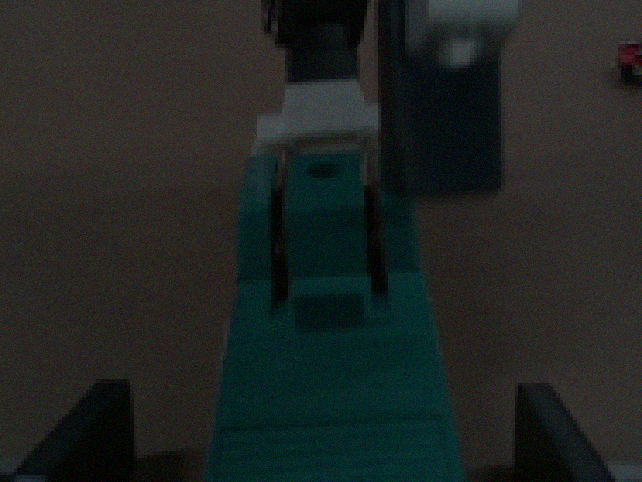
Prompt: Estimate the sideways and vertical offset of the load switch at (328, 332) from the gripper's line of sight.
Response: 0.2 centimeters right, 3.0 centimeters up

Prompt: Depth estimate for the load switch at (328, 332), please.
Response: 14.0 centimeters

